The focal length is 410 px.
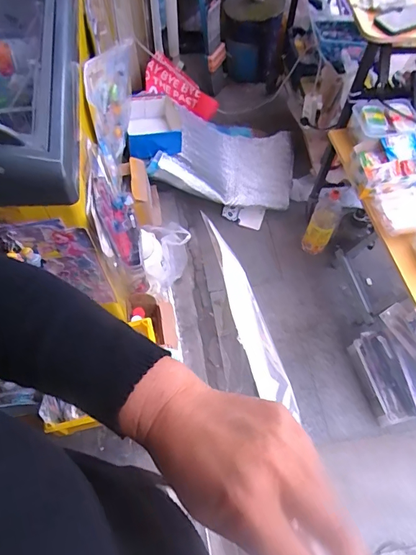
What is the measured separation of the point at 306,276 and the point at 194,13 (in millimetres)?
1315

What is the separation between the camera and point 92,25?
3.607ft

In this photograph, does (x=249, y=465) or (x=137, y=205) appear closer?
(x=249, y=465)

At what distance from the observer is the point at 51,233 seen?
0.733 m

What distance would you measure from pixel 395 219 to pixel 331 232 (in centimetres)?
44.1

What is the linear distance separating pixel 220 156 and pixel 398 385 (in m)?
1.048

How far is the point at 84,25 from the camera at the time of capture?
1064mm

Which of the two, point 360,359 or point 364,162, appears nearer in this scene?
point 364,162

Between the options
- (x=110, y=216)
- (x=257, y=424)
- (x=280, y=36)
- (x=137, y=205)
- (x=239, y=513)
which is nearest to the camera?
(x=239, y=513)

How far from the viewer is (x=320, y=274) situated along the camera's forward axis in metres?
1.530

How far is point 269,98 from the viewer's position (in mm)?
1741

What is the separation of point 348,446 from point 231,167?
3.597 feet

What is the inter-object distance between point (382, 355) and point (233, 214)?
0.756 meters

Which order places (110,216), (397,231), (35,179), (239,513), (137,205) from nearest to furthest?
1. (239,513)
2. (35,179)
3. (110,216)
4. (397,231)
5. (137,205)

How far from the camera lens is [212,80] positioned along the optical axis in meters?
1.996

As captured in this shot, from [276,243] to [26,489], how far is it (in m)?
1.388

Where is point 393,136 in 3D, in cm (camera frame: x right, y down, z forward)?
(49.0, -37.2, 108.1)

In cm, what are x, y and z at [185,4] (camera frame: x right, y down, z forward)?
(-10.0, -120.7, 180.6)

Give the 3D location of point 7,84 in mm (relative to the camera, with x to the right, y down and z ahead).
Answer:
(-404, -388, 823)

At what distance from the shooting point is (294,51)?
176.0 cm

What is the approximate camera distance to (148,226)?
4.516 ft

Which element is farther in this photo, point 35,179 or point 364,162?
point 364,162

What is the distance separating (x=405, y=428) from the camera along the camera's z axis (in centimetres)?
128.9
